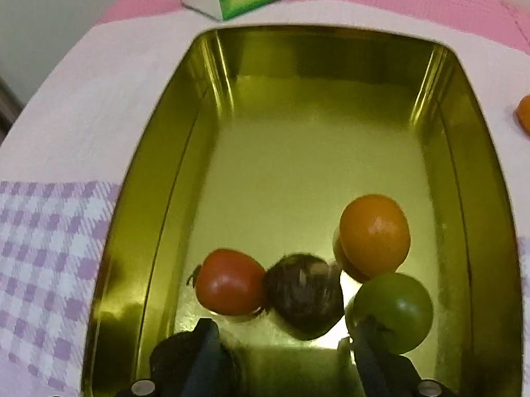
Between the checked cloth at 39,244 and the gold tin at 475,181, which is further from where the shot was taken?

My answer is the checked cloth.

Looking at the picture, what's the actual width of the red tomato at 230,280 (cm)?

Roughly 3.1 centimetres.

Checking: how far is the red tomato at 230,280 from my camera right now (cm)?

Maybe 13.7 centimetres.

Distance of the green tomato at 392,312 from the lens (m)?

Depth: 0.123 metres.

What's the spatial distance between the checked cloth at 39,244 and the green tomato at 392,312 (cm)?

Roughly 22.9 centimetres in a straight line.

